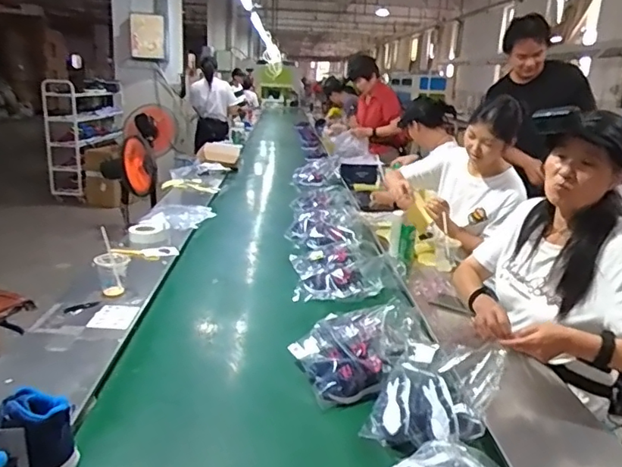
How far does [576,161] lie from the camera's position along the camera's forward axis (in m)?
1.168

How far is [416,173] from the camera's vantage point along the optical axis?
85.02 inches

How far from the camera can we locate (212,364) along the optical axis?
1.356 meters

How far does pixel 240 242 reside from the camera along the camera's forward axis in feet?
7.166

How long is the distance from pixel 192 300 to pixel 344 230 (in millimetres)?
764

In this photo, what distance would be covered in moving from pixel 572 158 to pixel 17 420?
1183 mm

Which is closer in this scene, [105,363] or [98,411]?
[98,411]

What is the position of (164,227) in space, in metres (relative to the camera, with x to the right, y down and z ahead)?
(-0.608, -0.024, 2.183)

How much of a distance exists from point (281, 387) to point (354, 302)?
479mm

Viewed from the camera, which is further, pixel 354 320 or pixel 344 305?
pixel 344 305

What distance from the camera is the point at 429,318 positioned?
5.173ft

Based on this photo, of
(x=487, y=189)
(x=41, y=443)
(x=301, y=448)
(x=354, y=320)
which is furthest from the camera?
(x=487, y=189)

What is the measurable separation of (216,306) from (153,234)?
57.2 cm

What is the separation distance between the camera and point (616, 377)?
1.288 metres

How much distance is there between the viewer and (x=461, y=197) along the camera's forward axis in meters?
2.106

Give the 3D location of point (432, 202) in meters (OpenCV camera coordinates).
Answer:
(0.477, -0.123, 2.053)

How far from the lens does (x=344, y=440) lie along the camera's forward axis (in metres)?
1.044

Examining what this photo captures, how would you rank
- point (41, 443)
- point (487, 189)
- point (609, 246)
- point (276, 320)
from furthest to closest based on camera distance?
point (487, 189) > point (276, 320) > point (609, 246) > point (41, 443)

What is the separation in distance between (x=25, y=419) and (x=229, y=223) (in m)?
1.625

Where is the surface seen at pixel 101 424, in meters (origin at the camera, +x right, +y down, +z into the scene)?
(-0.409, 0.372, 1.026)

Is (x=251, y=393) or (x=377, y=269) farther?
(x=377, y=269)

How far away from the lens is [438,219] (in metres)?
2.036

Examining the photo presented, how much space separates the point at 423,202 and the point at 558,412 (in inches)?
42.60
